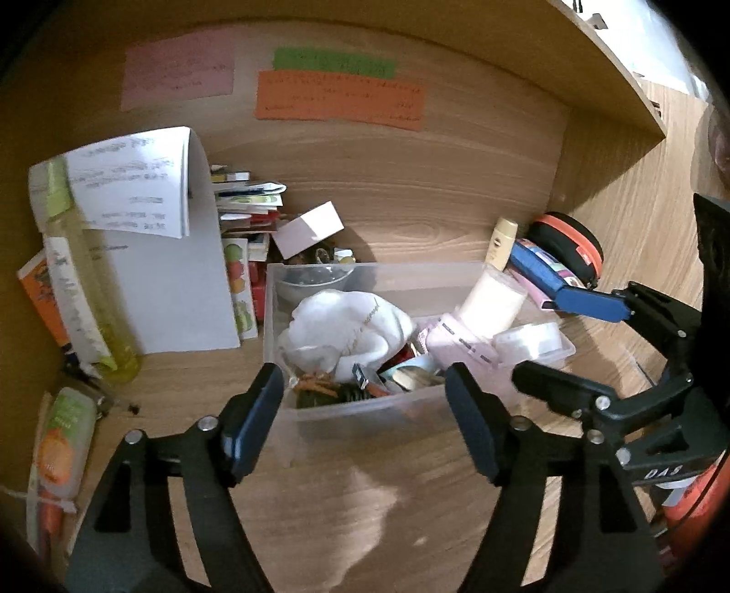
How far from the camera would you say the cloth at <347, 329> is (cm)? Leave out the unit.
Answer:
21
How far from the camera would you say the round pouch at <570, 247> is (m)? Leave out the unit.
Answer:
0.36
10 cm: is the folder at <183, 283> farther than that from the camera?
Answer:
yep
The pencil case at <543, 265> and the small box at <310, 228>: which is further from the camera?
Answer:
pencil case
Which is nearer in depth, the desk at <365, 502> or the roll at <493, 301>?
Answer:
desk
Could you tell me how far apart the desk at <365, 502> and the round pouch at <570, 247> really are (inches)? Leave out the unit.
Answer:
17
